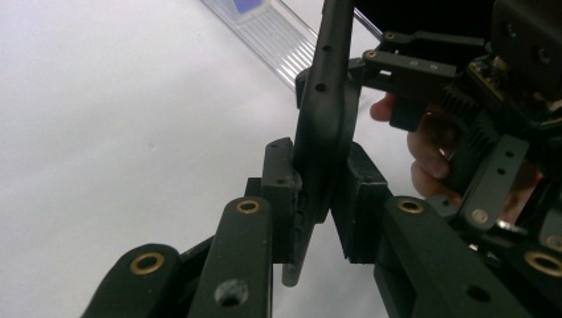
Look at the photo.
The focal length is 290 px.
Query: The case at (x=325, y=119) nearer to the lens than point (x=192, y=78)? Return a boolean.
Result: True
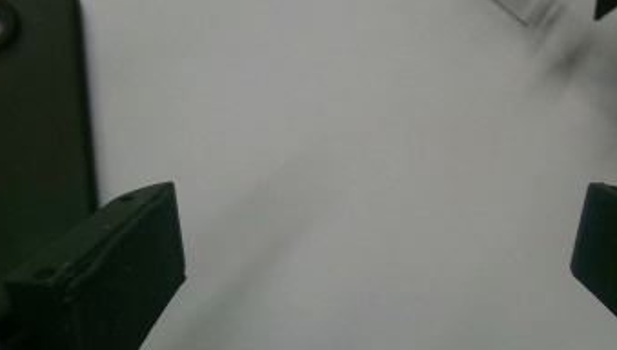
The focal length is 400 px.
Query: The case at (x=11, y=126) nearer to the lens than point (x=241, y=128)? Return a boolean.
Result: True
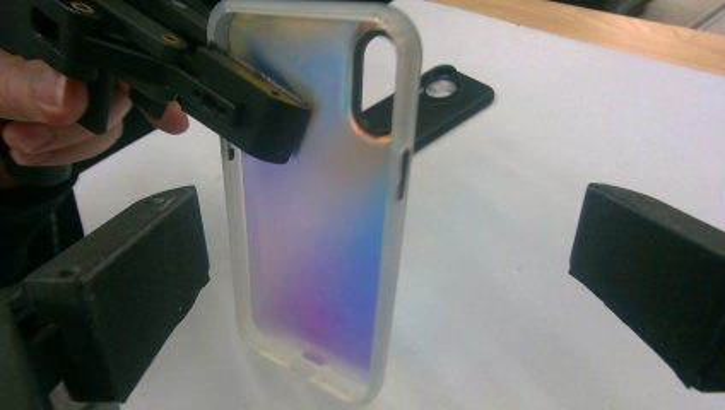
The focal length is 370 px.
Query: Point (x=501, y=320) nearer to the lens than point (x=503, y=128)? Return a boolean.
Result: True
